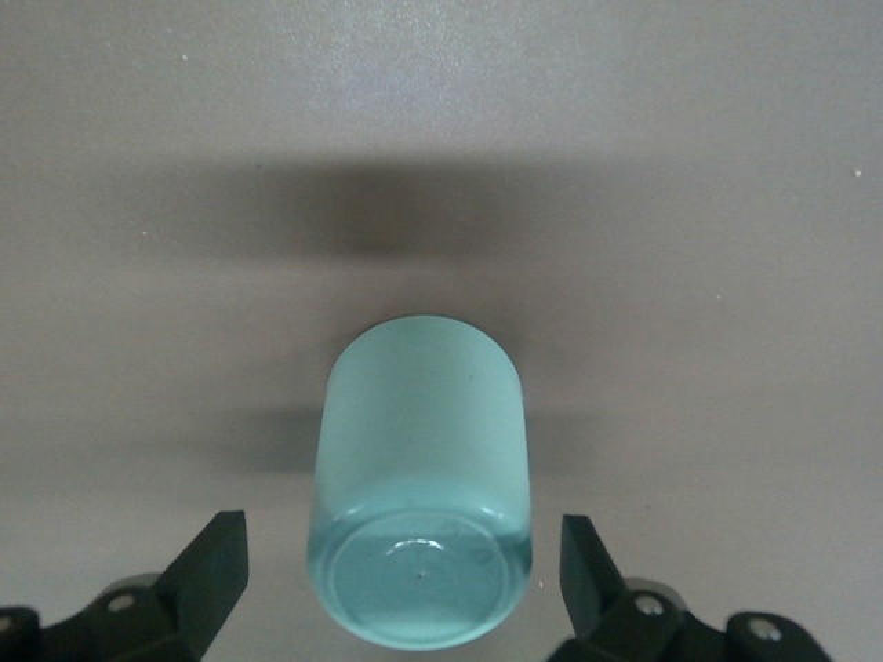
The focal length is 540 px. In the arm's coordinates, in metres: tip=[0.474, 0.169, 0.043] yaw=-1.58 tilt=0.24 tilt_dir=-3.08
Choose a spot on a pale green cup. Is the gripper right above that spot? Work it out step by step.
Pale green cup: pixel (420, 504)
Going straight down, the gripper lands at: (409, 527)
Error right in the image ~ 0.005 m
Error up in the image ~ 0.035 m
Image right, in the arm's axes = (cos(yaw), sin(yaw)) = (cos(-1.58), sin(-1.58)) = (-0.009, -1.000)
Image up, in the arm's axes = (-sin(yaw), cos(yaw)) = (1.000, -0.009)
Move = error right * image right + error up * image up = 0.005 * (-0.009, -1.000) + 0.035 * (1.000, -0.009) = (0.035, -0.005) m
Goal = tip + move = (0.474, 0.169) + (0.035, -0.005) = (0.509, 0.164) m
Length of the move = sqrt(0.035**2 + (-0.005)**2) = 0.035 m
Lined up (within 0.02 m)? 0.035 >= 0.02, so no
